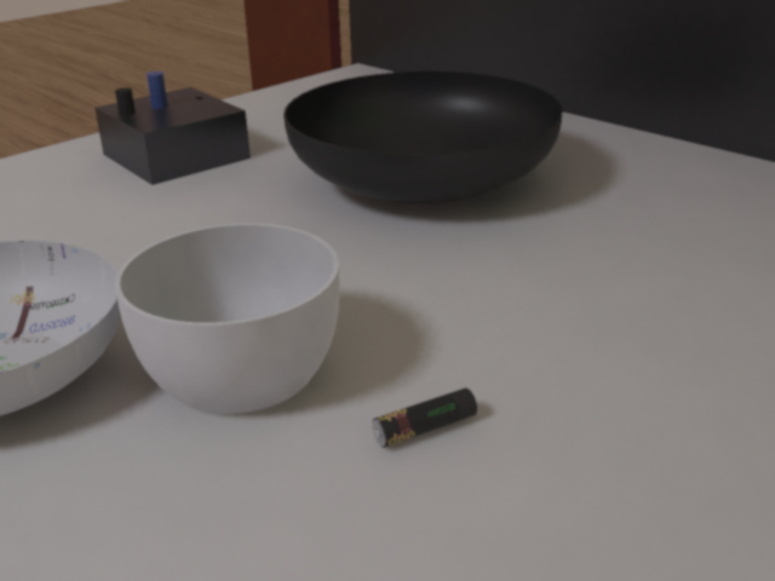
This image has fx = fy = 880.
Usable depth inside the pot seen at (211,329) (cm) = 5.8
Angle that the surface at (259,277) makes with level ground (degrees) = 78
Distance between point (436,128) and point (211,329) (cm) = 41.3
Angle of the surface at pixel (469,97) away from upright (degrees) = 21
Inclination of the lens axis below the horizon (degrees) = 29
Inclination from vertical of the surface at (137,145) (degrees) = 0
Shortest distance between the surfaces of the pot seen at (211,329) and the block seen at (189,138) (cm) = 23.5
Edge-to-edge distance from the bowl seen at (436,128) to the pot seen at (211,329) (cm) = 12.2
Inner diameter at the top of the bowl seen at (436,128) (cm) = 20.7
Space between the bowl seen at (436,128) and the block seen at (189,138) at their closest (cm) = 5.5
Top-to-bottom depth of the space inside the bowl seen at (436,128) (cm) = 5.6
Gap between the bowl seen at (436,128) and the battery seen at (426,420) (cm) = 19.8
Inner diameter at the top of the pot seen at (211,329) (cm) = 10.5
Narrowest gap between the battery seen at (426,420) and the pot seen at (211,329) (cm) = 4.4
